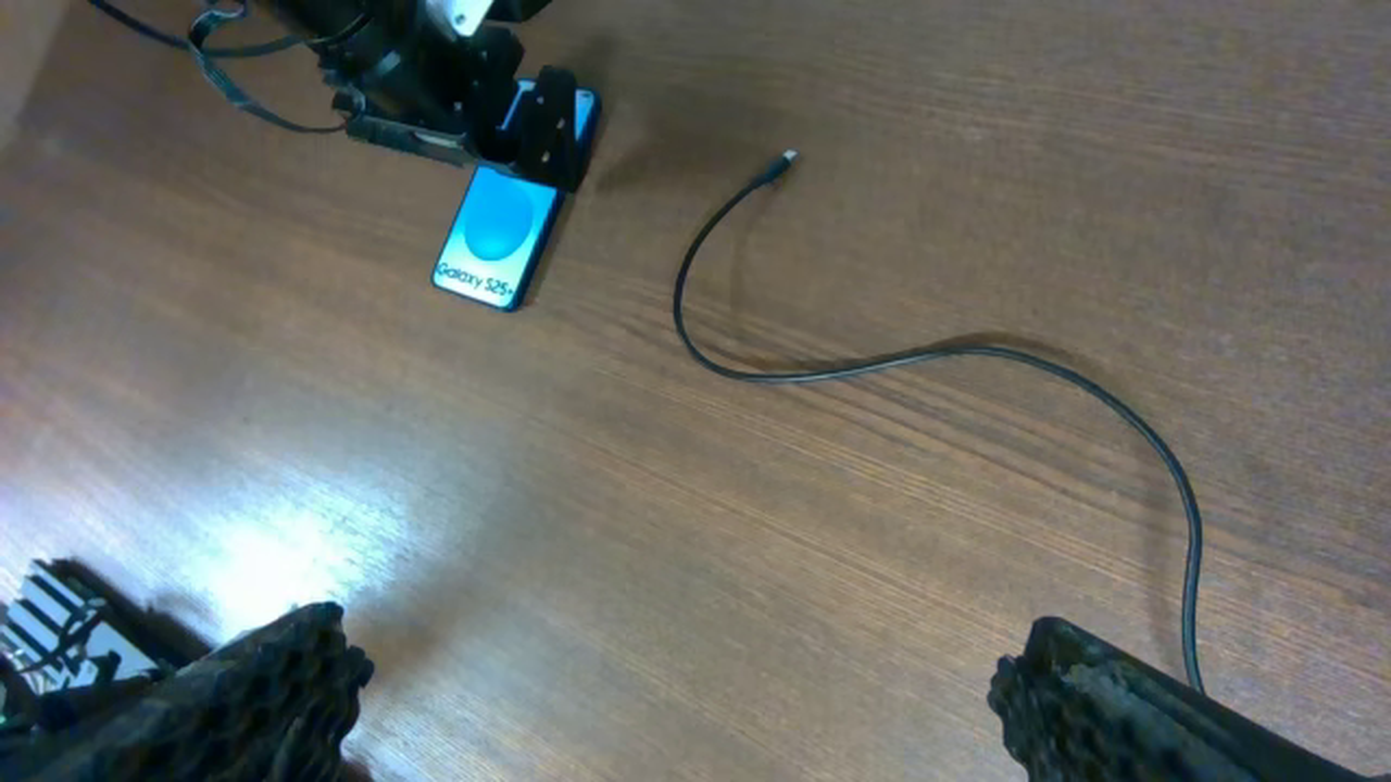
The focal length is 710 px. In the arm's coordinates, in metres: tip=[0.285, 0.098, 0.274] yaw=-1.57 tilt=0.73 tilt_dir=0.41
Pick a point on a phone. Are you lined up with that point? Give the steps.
Phone: at (505, 220)
Spot straight below the gripper: (876, 579)
Error right in the picture ≈ -0.230 m
Error up in the picture ≈ 0.228 m
Picture right, in the arm's axes = (cos(yaw), sin(yaw)) = (cos(-1.57), sin(-1.57)) = (0.001, -1.000)
Picture up, in the arm's axes = (-sin(yaw), cos(yaw)) = (1.000, 0.001)
Move = error right × picture right + error up × picture up = -0.230 × (0.001, -1.000) + 0.228 × (1.000, 0.001) = (0.228, 0.230) m
Goal = tip + move = (0.285, 0.098) + (0.228, 0.230) = (0.513, 0.328) m
Distance to move = √(0.228² + 0.230²) = 0.324 m
Lined up (within 0.02 m)? 0.324 ≥ 0.02, so no
